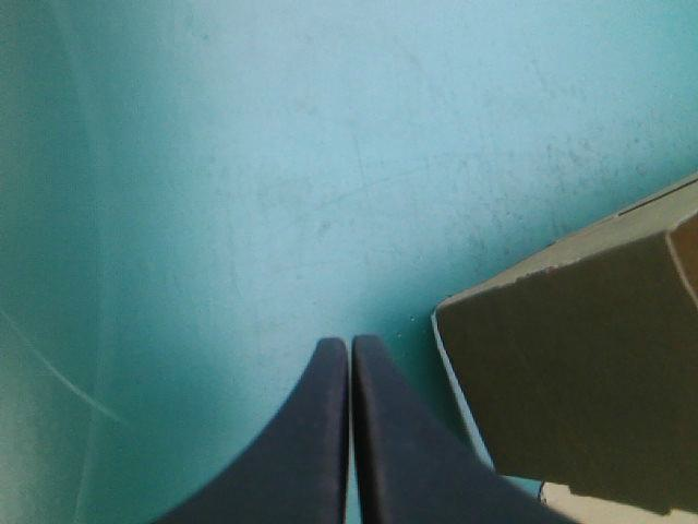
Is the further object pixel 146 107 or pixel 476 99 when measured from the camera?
pixel 476 99

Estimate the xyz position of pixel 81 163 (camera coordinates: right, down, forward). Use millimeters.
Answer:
(-148, -40, 305)

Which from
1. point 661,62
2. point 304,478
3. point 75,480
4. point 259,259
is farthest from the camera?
point 661,62

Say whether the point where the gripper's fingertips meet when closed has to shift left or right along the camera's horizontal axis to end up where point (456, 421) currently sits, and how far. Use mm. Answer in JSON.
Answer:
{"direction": "right", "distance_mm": 66}

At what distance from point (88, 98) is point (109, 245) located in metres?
0.089

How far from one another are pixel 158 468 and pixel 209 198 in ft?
0.486

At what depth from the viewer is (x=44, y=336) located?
0.278 meters

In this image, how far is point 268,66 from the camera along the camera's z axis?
0.353m

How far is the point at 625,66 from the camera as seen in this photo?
0.439m

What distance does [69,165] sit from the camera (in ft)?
0.994

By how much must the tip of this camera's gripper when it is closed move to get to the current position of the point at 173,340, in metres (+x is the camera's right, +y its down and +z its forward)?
(-0.094, 0.026, 0.174)

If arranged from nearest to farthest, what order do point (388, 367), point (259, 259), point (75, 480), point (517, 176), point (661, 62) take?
point (388, 367)
point (75, 480)
point (259, 259)
point (517, 176)
point (661, 62)

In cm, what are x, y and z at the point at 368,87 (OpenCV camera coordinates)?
(1.6, -10.1, 36.9)

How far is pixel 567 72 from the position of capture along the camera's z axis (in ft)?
1.382

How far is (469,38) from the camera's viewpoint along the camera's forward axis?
15.90 inches

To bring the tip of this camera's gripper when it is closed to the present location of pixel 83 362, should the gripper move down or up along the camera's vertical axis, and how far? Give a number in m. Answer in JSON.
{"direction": "down", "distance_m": 0.034}

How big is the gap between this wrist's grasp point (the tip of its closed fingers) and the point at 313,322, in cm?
20.0

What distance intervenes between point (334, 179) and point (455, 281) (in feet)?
0.336

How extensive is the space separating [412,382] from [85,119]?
245mm

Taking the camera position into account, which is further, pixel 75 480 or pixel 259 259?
pixel 259 259

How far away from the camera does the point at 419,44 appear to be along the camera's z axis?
390 mm

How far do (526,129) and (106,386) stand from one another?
321 mm

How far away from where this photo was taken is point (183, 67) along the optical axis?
1.105ft

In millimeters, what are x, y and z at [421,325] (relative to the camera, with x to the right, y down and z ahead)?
(48, 57, 336)

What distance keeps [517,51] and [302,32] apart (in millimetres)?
166

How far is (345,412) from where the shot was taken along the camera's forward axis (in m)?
0.095

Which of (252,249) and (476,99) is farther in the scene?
(476,99)
